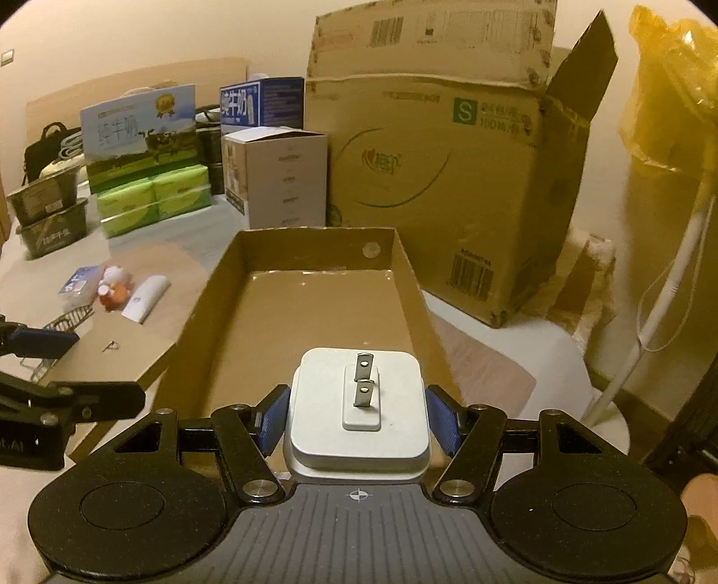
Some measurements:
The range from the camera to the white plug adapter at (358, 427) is 0.107 meters.
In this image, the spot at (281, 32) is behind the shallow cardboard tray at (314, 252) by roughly 0.795 meters.
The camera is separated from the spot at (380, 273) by 0.461 meters.
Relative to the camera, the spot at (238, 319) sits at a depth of 0.371 meters.
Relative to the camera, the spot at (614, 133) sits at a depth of 0.571 meters.
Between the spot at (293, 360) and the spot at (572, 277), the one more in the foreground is the spot at (293, 360).
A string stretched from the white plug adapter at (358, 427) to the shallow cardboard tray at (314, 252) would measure 0.363 meters.
